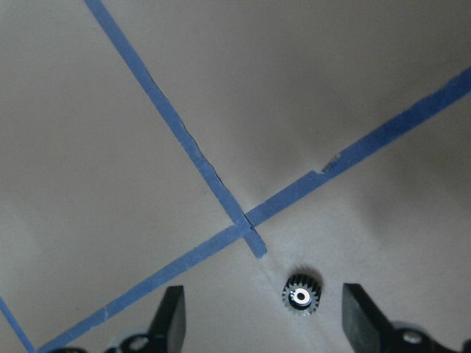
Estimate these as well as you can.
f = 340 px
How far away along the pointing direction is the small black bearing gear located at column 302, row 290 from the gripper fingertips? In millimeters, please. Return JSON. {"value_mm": 41}
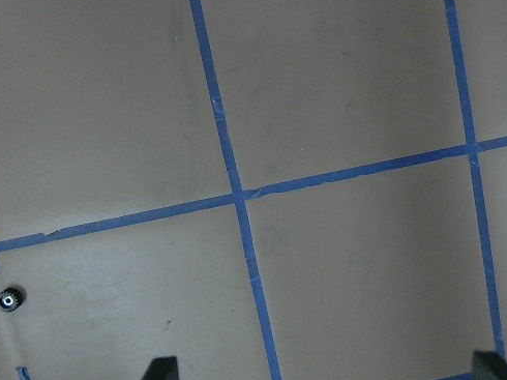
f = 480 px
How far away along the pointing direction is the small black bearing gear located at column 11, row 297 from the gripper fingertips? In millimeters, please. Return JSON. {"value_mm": 298}
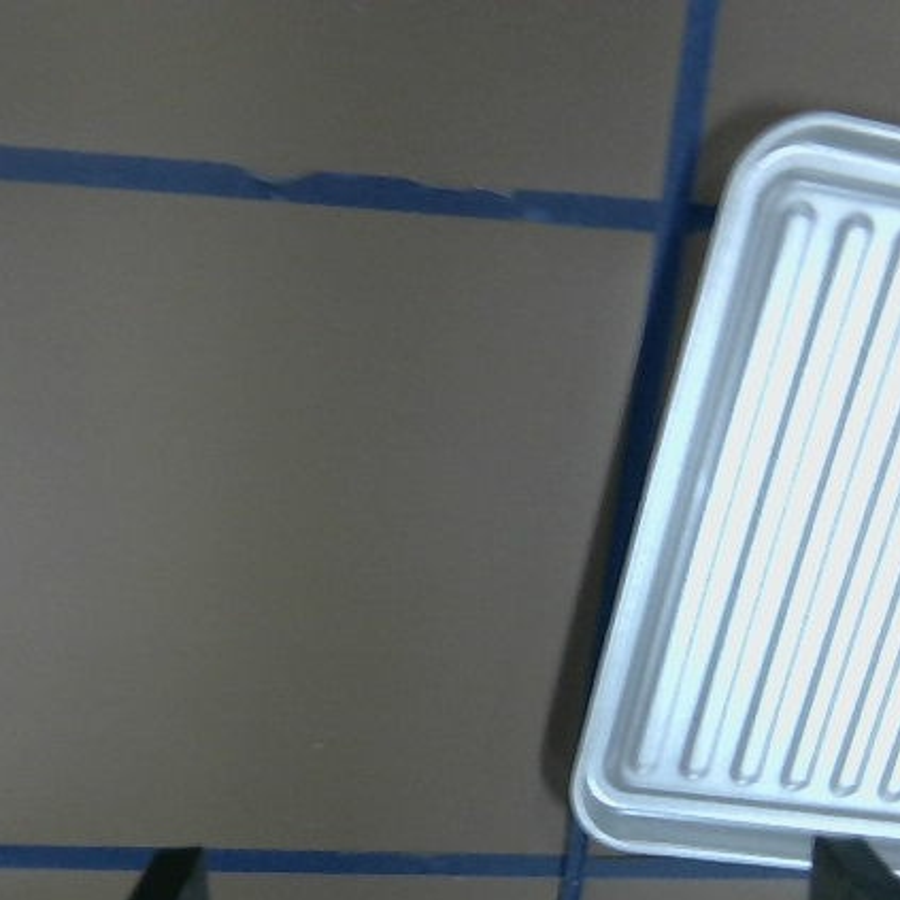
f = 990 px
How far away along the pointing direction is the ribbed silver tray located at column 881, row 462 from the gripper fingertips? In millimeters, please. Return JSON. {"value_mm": 186}
